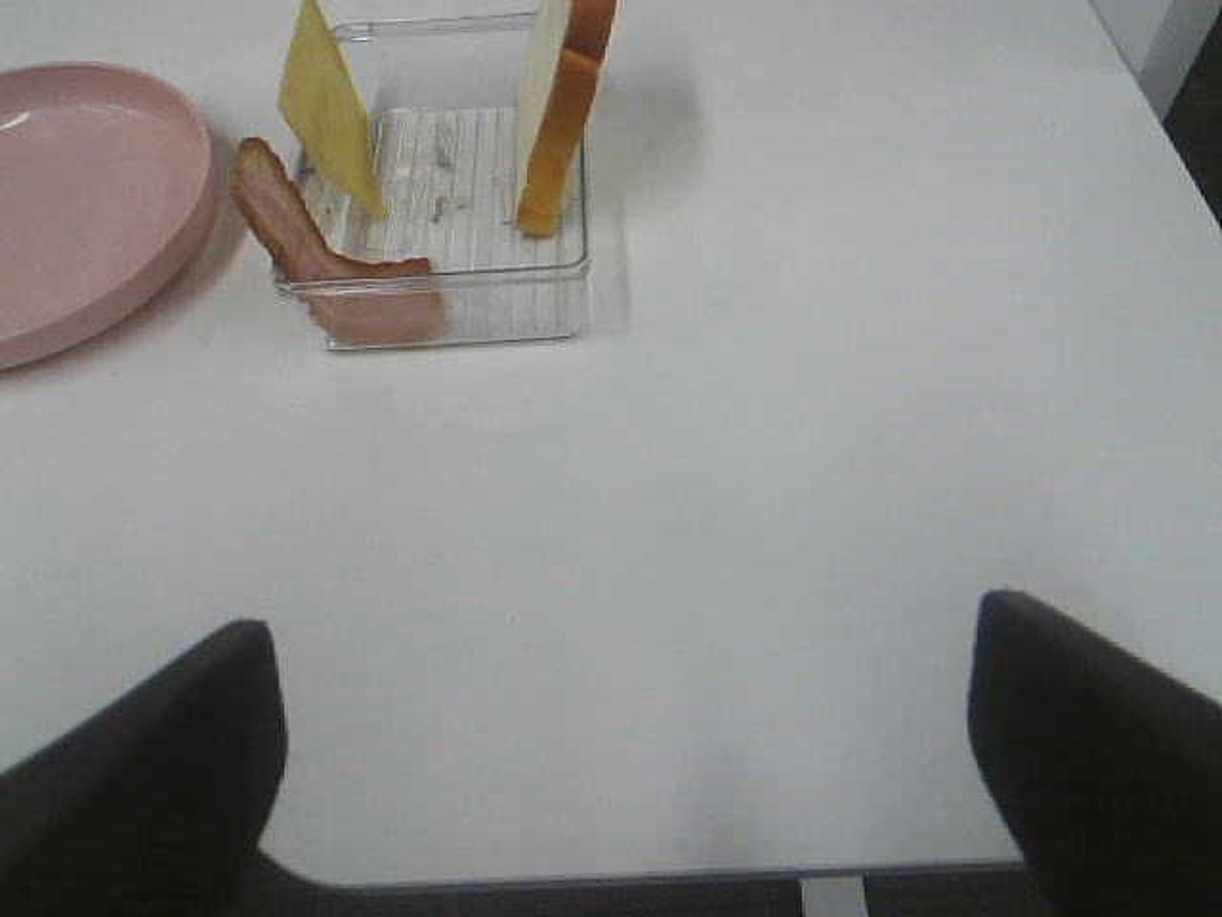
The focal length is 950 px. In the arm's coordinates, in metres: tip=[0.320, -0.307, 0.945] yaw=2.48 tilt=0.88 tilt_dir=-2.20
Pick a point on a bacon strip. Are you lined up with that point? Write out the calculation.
Bacon strip: pixel (270, 201)
Going straight down, the gripper lands at: (624, 851)
Offset right in the image ≈ -0.140 m
Offset up in the image ≈ 0.242 m
Image right, in the arm's axes = (cos(yaw), sin(yaw)) = (cos(2.48), sin(2.48)) = (-0.789, 0.614)
Image up, in the arm's axes = (-sin(yaw), cos(yaw)) = (-0.614, -0.789)
Move = offset right × image right + offset up × image up = -0.140 × (-0.789, 0.614) + 0.242 × (-0.614, -0.789) = (-0.038, -0.277) m
Target = tip + move = (0.320, -0.307) + (-0.038, -0.277) = (0.282, -0.584) m
Distance to move = √((-0.038)² + (-0.277)²) = 0.280 m
Lined up (within 0.02 m)? 0.280 ≥ 0.02, so no
